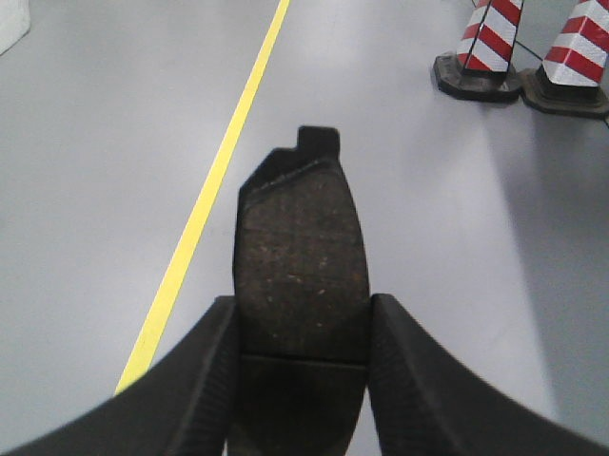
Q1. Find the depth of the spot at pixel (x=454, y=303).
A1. 1305mm

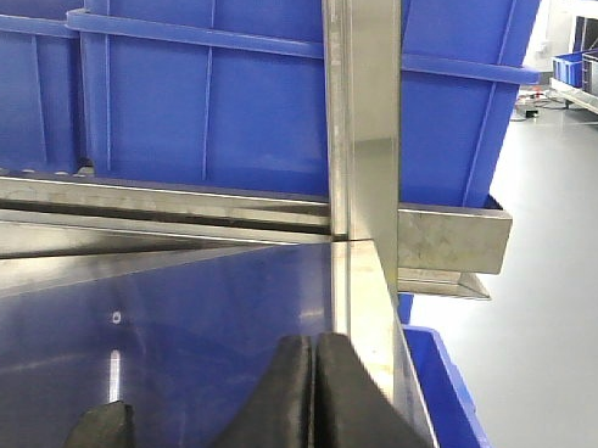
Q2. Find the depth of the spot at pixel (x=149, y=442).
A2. 346mm

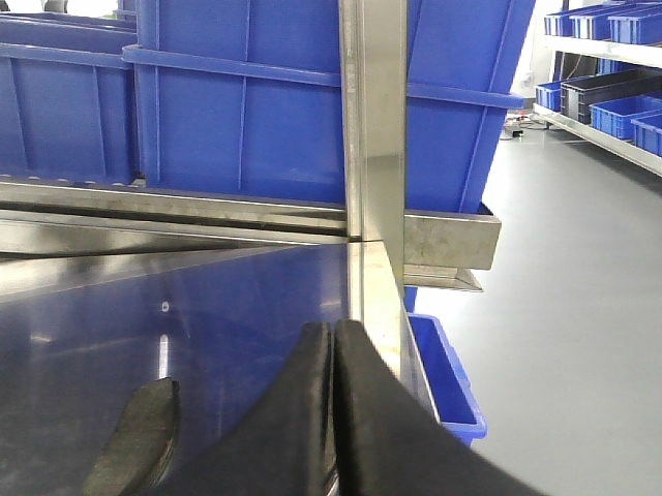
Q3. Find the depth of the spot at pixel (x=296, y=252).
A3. 566mm

